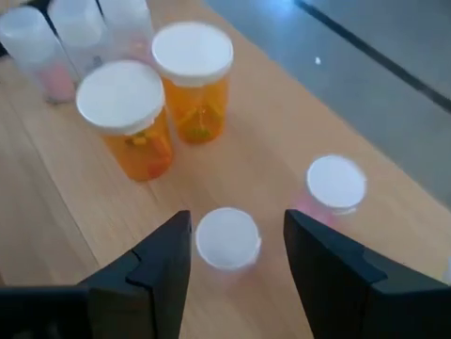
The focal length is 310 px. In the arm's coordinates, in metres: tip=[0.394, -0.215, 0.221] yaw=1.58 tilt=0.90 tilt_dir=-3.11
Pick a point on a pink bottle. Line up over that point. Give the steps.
Pink bottle: at (227, 238)
Where the gripper would land: (241, 240)
Error right in the image ~ -0.005 m
Error up in the image ~ 0.001 m
Image right, in the arm's axes = (cos(yaw), sin(yaw)) = (cos(1.58), sin(1.58)) = (-0.009, 1.000)
Image up, in the arm's axes = (-sin(yaw), cos(yaw)) = (-1.000, -0.009)
Move = error right * image right + error up * image up = -0.005 * (-0.009, 1.000) + 0.001 * (-1.000, -0.009) = (-0.001, -0.005) m
Goal = tip + move = (0.394, -0.215) + (-0.001, -0.005) = (0.393, -0.220) m
Length of the move = sqrt((-0.001)**2 + (-0.005)**2) = 0.005 m
Lined up to begin with (within 0.02 m)? 0.005 < 0.02, so yes
